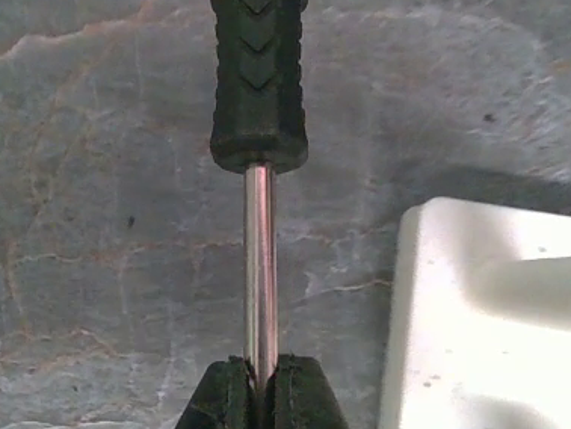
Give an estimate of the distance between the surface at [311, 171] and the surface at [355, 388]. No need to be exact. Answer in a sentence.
The surface at [311, 171] and the surface at [355, 388] are 0.06 meters apart.
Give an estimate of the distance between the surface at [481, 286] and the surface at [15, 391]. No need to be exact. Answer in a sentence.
The surface at [481, 286] and the surface at [15, 391] are 0.11 meters apart.
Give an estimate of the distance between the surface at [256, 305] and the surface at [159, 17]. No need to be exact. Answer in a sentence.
The surface at [256, 305] and the surface at [159, 17] are 0.09 meters apart.
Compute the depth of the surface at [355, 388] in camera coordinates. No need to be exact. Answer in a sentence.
The surface at [355, 388] lies at roughly 0.15 meters from the camera.
